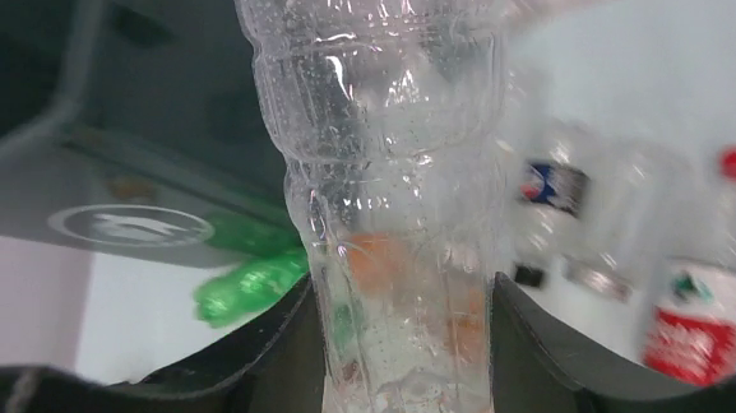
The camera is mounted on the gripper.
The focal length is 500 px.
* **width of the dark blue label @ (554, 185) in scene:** 3.7 cm
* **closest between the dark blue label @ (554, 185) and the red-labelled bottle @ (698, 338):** the red-labelled bottle
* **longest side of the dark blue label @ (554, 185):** 5.4 cm
